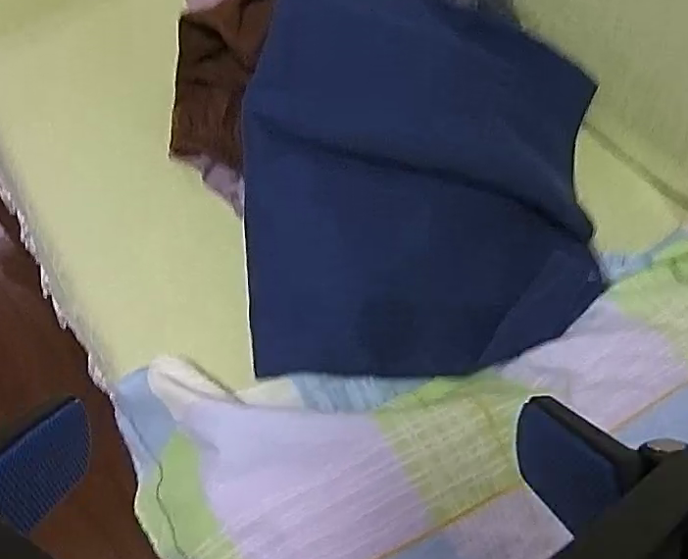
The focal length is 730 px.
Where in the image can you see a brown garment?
(218, 66)

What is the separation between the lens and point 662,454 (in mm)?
99

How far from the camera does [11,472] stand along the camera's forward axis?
10.7cm

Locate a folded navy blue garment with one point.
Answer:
(404,174)

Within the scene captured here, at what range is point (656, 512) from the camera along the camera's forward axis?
0.268 ft

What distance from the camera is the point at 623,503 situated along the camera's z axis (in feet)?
0.276

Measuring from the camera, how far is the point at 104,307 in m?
0.563
